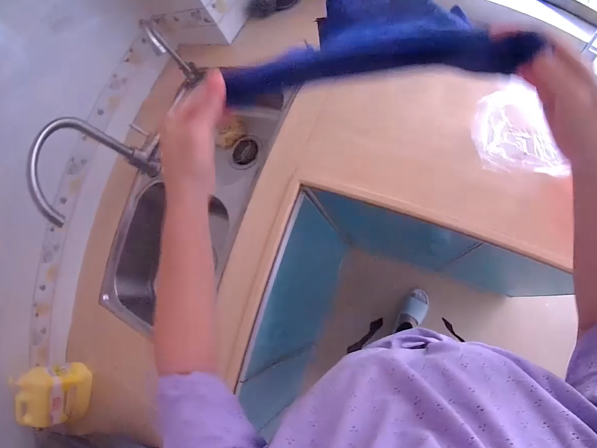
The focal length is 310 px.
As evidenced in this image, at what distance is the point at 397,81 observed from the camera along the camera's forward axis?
0.63 m

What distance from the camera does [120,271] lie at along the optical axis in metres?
0.72

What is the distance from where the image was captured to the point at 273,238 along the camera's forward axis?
59.6 centimetres

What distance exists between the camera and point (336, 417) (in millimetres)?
232

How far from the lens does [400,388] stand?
9.39 inches

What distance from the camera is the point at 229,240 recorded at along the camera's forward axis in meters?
0.63

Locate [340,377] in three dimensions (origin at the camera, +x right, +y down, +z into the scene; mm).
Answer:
(40, 156, 288)

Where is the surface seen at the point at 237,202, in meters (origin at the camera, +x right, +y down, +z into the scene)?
(-0.130, -0.047, 0.649)

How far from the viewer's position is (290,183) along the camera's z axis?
61.4 centimetres

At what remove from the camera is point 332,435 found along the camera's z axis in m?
0.21

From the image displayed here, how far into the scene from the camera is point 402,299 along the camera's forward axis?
3.789 ft

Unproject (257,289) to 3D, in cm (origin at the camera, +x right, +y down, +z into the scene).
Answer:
(-8.0, 12.4, 58.5)
